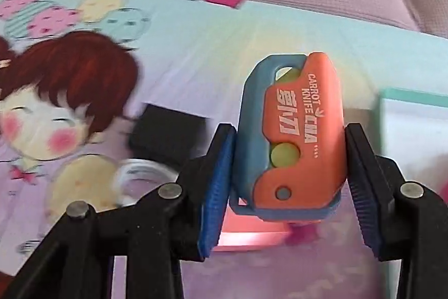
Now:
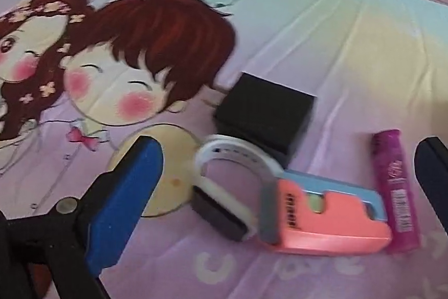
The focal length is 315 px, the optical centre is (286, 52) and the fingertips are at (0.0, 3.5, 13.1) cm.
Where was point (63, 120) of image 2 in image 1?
[4, 160]
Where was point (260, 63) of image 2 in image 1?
[163, 92]
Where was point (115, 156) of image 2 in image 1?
[51, 187]
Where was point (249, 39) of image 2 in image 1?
[153, 70]
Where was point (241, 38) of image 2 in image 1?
[145, 70]
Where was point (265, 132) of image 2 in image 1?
[170, 153]
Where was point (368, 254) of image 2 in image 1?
[276, 247]
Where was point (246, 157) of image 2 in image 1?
[158, 176]
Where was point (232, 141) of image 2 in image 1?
[143, 163]
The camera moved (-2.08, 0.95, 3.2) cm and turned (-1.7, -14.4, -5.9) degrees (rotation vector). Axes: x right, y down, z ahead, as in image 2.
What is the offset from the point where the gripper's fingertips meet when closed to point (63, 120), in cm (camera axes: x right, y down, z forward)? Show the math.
In image 1: (4, 160)
Lens distortion: too large to triangulate
Estimated depth ≈ 17.9 cm
Right of the camera ≈ -15.9 cm
Down from the camera ≈ 4.9 cm
Offset = (right, down, depth) − fingertips = (-15.9, 4.9, 17.9) − (0.0, 3.5, 13.1) = (-15.9, 1.4, 4.8) cm
If I closed now, would that point be between the fingertips? no
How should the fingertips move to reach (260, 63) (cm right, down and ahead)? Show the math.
In image 1: (163, 92)
Lens distortion: too large to triangulate
Estimated depth ≈ 23.2 cm
Right of the camera = (x − centre x) × depth ÷ focal length = (260 − 286) × 23.2 ÷ 315 = -1.9 cm
Down from the camera = (y − centre y) × depth ÷ focal length = (63 − 52) × 23.2 ÷ 315 = 0.8 cm
Offset = (right, down, depth) − fingertips = (-1.9, 0.8, 23.2) − (0.0, 3.5, 13.1) = (-1.9, -2.7, 10.1) cm
If I closed now, would that point be between the fingertips? no
